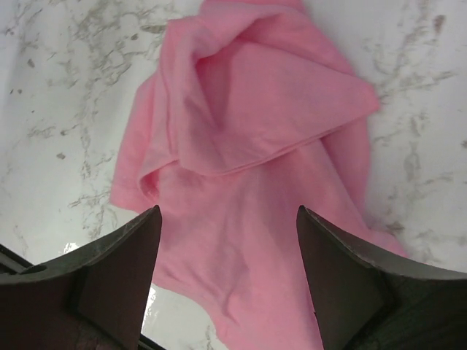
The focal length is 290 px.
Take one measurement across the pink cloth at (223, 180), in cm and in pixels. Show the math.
Physical size: about 24.5 cm
Endpoints: (111, 199), (368, 157)
Apparent size = sqrt((368 - 111)^2 + (199 - 157)^2) = 260 px
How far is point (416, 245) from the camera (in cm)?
23.7
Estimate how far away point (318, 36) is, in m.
0.21
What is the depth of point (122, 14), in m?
0.27
